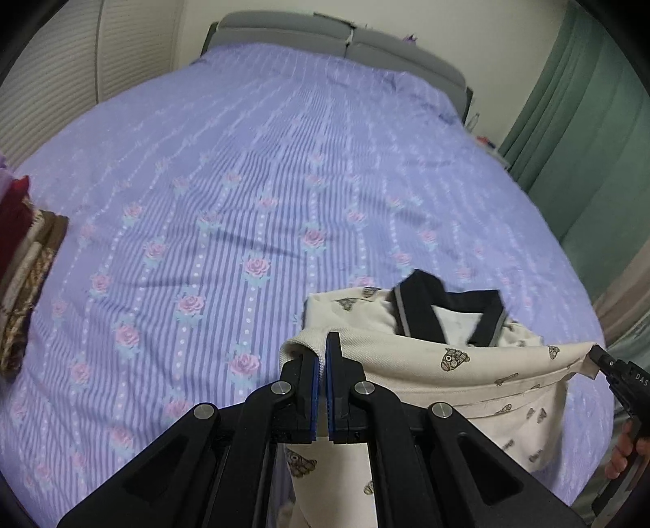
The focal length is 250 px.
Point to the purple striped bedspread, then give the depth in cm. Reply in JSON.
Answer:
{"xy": [243, 171], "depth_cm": 28.1}

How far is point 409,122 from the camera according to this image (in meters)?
0.640

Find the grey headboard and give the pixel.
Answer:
(326,36)

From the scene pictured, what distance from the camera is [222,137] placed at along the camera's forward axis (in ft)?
1.070

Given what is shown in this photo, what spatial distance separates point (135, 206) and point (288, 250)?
7.31 inches

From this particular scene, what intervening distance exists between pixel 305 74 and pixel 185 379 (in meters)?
1.112

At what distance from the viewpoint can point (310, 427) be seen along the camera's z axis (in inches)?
2.54

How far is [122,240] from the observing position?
19.0 cm

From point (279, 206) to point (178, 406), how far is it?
21.2cm

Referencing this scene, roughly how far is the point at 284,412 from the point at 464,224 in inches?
15.48

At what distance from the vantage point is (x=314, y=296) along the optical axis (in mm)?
210

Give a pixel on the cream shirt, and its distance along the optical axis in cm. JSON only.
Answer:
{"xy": [480, 358], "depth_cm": 14.7}

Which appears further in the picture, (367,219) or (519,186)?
(519,186)

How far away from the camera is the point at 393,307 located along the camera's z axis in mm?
224

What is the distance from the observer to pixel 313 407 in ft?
0.237

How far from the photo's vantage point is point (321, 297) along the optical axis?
210 millimetres

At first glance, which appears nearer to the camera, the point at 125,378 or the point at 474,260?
the point at 125,378

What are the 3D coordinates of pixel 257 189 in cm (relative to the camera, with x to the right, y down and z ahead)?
(-7.2, -9.8, 26.5)

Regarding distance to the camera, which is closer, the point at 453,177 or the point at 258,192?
the point at 258,192

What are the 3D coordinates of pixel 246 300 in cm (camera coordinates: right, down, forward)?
(-6.2, 2.1, 19.8)
